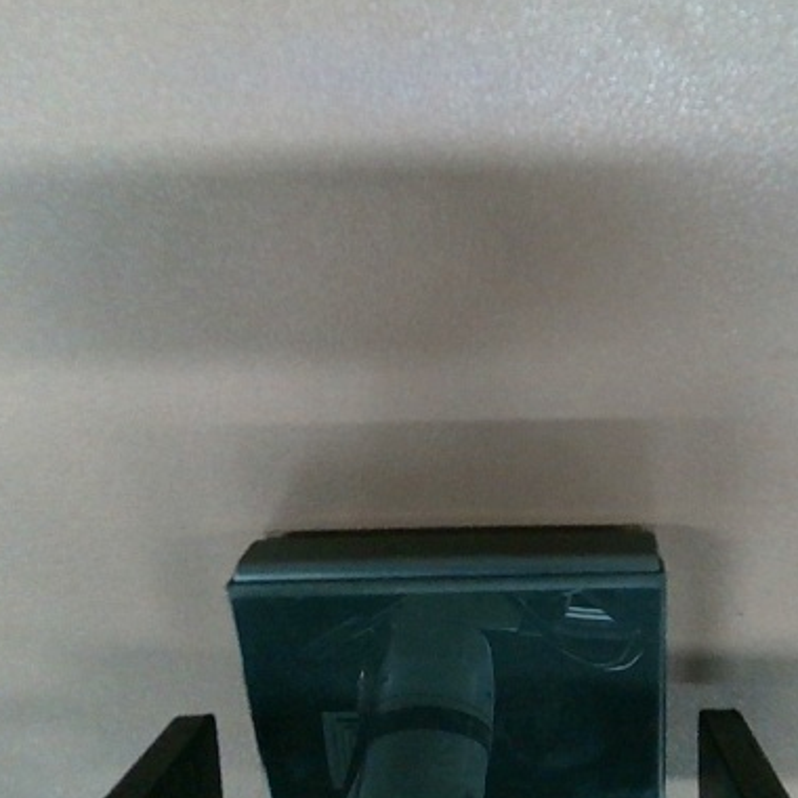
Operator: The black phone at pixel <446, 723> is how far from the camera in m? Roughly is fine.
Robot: 0.13m.
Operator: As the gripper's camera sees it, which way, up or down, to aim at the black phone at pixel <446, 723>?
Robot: Up.
